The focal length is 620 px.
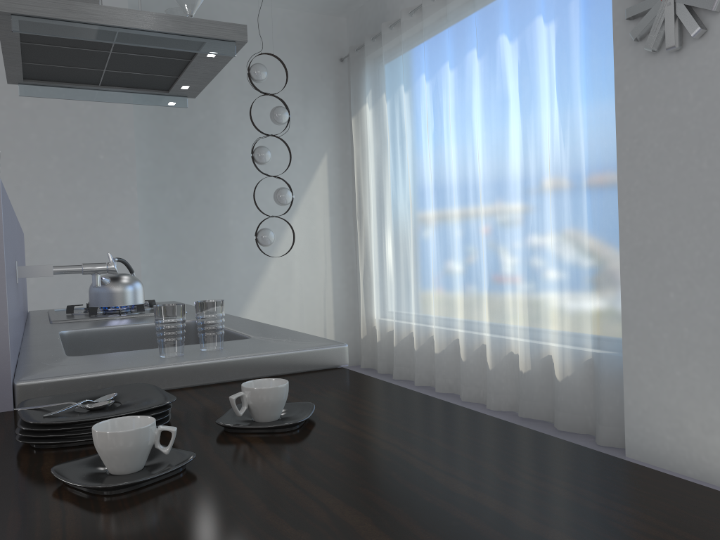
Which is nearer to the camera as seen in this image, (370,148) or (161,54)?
(161,54)

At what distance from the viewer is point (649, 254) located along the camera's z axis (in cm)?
312

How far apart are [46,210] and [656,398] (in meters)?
3.94

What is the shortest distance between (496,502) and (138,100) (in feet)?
10.4

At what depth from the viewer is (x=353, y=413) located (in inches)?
42.4

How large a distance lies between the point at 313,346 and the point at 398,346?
3997 millimetres

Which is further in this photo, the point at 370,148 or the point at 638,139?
the point at 370,148

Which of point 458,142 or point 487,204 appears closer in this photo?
point 487,204

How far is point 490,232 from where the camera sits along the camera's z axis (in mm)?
4263

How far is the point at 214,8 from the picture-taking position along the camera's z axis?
18.5 feet

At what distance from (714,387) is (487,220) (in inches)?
72.3

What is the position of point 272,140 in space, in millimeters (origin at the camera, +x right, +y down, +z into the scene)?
(-829, -1223, 5908)

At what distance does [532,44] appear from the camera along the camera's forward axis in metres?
3.90

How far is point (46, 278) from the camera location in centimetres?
426

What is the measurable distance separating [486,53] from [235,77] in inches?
99.5

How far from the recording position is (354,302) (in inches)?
249

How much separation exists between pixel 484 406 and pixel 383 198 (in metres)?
2.13

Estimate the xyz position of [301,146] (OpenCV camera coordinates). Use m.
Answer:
(-0.56, -1.20, 6.05)

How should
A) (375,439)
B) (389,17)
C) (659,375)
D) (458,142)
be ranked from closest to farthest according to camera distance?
(375,439) < (659,375) < (458,142) < (389,17)

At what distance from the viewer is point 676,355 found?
3.01 metres

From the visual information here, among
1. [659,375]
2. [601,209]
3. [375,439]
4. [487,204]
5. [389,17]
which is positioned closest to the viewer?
[375,439]

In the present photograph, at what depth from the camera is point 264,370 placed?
1433 mm

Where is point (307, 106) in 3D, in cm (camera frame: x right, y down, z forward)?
(-51, -159, 607)
